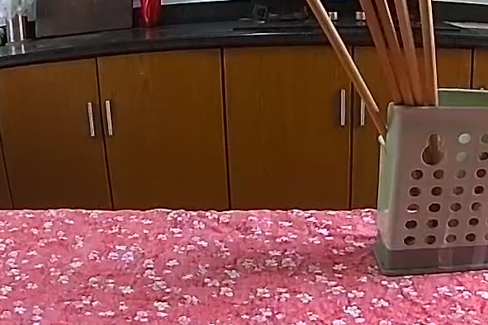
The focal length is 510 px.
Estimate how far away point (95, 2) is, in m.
1.757
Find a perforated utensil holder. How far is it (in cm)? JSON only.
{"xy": [460, 163], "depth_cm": 37.1}
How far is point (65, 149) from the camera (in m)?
1.466
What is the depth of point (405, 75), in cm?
33.7
